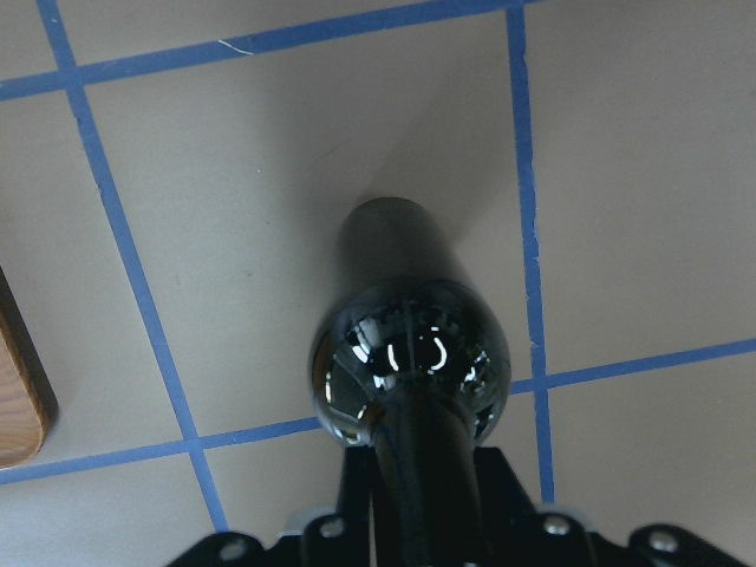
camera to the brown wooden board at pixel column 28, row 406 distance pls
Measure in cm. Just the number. 36.0
